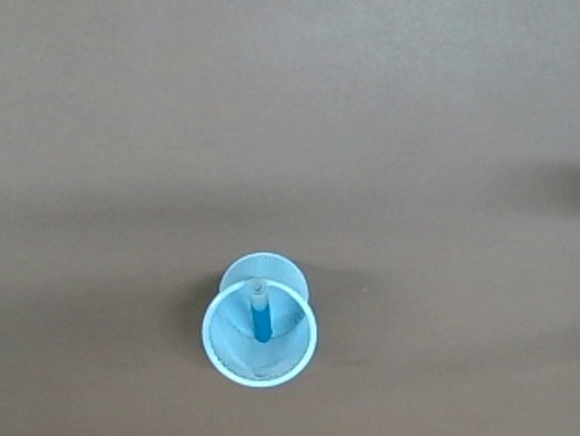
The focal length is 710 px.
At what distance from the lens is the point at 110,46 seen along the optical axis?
61.6cm

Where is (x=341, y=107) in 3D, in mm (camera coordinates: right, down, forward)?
(45, -98, 622)

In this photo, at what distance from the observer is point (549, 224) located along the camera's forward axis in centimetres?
63.8

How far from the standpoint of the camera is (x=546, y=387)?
0.666 metres

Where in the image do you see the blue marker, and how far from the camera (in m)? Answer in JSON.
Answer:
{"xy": [260, 314], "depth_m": 0.624}

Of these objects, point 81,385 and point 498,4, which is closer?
point 498,4

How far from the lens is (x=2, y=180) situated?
2.097 feet

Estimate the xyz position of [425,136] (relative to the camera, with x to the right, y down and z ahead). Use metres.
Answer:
(0.119, -0.072, 0.626)

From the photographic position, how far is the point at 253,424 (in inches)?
26.68

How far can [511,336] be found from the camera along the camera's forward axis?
0.658 metres

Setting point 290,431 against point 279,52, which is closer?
point 279,52

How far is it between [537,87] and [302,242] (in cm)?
24.7

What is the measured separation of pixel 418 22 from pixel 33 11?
0.334m

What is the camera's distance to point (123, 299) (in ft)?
2.156

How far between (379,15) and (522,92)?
0.465 ft

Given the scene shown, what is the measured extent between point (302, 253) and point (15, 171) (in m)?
0.271

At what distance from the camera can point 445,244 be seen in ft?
2.110
